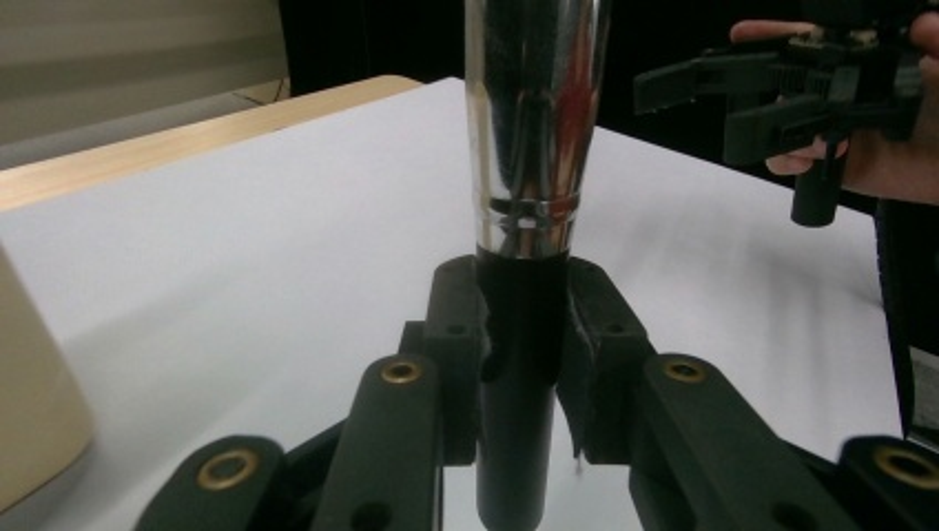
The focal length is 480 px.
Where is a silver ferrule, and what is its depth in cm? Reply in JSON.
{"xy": [537, 38], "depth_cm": 6.0}
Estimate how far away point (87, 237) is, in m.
0.288
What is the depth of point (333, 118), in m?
0.479
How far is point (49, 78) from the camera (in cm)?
117.3
